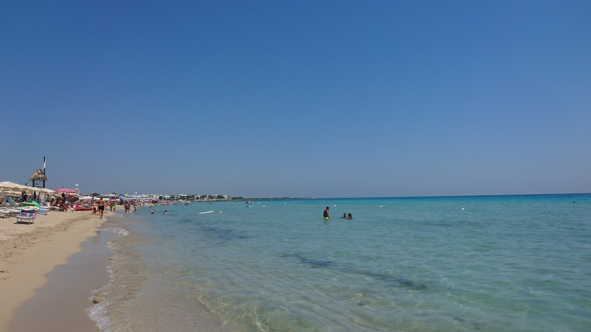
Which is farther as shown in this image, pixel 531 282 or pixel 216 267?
pixel 216 267

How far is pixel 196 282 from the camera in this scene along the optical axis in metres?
7.99

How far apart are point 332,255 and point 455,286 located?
4841mm

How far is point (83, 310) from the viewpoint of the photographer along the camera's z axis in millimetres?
5737

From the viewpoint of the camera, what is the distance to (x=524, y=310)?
6113mm

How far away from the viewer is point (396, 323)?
553 centimetres

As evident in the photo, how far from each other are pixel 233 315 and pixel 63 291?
3732mm

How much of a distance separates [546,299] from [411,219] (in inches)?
974

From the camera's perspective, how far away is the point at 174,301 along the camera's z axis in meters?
6.46

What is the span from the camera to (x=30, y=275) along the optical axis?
7.87m

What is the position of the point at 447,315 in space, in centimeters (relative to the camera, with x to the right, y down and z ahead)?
(262, 257, 587)

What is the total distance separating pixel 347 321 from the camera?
5.60 meters

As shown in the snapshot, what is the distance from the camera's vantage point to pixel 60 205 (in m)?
37.2

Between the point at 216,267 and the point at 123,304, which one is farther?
the point at 216,267

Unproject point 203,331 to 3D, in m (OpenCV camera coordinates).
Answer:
(-1.36, 2.45, 5.00)

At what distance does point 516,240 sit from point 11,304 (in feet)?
56.8

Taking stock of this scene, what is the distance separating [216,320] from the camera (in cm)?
554

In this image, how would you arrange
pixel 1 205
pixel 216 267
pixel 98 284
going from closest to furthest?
pixel 98 284 < pixel 216 267 < pixel 1 205

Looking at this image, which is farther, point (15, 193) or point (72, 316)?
point (15, 193)

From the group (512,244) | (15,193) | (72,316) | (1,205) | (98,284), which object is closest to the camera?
(72,316)

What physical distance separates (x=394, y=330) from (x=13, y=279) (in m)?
7.83

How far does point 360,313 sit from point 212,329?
8.35ft

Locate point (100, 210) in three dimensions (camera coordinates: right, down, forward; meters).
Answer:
(-19.35, 4.43, 33.89)
